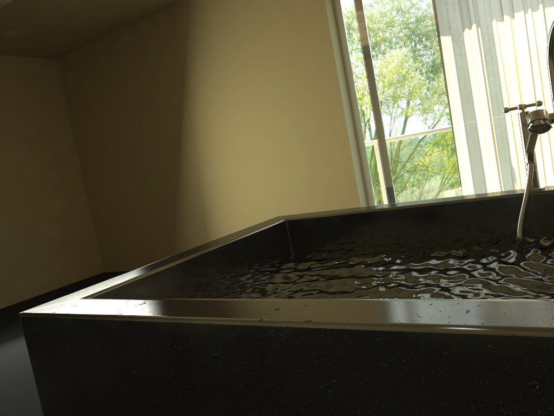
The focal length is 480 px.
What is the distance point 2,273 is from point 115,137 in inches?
73.0

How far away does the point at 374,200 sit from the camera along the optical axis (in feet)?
13.6

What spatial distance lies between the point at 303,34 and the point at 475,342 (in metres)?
3.84

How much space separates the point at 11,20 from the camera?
14.3 ft

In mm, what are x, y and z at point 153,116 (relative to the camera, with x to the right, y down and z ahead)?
(-1312, -900, 5113)

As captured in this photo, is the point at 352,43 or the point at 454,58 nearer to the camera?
the point at 454,58

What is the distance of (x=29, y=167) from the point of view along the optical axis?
5375mm

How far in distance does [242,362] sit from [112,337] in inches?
11.6

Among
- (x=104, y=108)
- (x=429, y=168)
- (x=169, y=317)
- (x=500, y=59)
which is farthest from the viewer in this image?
(x=104, y=108)

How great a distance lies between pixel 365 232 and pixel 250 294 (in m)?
0.54

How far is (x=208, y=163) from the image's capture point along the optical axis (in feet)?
15.9

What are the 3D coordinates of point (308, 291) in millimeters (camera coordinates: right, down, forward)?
(78, 227, 1197)

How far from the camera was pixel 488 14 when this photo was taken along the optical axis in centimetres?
325

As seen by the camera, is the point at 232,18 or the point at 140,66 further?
the point at 140,66

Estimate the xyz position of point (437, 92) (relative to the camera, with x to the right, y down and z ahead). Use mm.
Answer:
(1245, -837, 3712)

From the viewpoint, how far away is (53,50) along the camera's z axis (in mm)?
5422

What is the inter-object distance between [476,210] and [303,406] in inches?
38.6

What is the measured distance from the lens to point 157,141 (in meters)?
5.15

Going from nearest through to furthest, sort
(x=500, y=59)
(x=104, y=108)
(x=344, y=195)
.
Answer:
(x=500, y=59), (x=344, y=195), (x=104, y=108)

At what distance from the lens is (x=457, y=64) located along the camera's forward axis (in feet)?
11.2

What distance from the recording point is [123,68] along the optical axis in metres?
5.24

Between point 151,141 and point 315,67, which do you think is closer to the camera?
point 315,67

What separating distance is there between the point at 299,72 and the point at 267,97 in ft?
1.27
